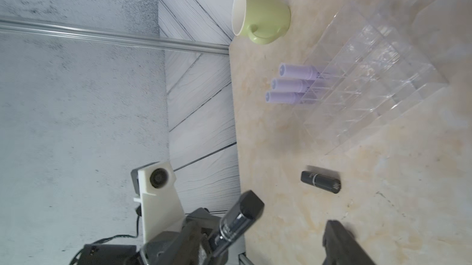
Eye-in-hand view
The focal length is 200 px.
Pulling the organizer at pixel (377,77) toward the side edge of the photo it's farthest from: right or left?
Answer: left
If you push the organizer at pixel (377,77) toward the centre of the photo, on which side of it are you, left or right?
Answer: right
